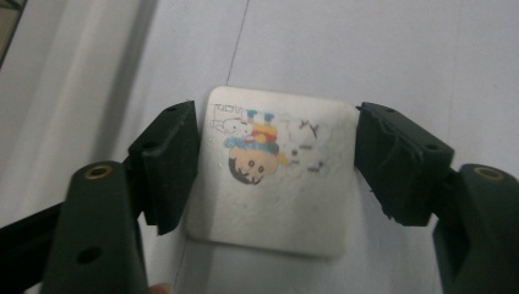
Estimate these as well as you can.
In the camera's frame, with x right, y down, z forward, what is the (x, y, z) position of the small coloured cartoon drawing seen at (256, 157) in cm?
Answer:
(-0.1, 0.3, 8.7)
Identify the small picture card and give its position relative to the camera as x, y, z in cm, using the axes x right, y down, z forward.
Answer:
(0.5, 1.3, 8.4)
